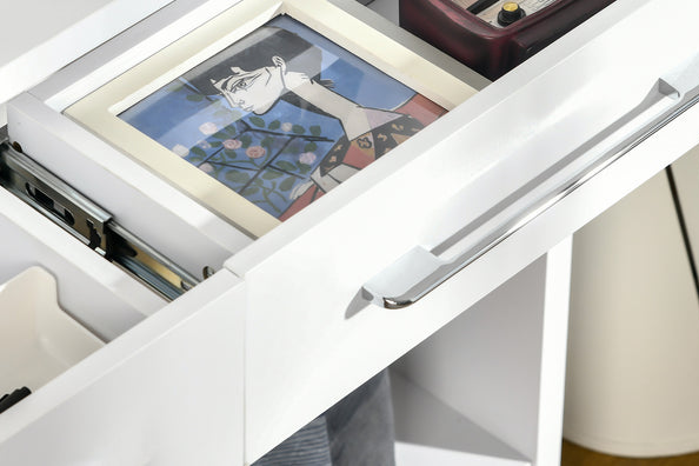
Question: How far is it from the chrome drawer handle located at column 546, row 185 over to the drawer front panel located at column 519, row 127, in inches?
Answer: Somewhere around 2.1 in.

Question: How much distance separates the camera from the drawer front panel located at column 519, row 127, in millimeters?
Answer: About 1139 mm from the camera.

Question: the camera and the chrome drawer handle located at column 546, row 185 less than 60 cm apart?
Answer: No.

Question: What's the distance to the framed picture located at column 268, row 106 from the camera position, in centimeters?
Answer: Looks like 117.6 cm.

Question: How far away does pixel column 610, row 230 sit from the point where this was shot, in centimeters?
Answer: Somewhere near 148.1 cm.

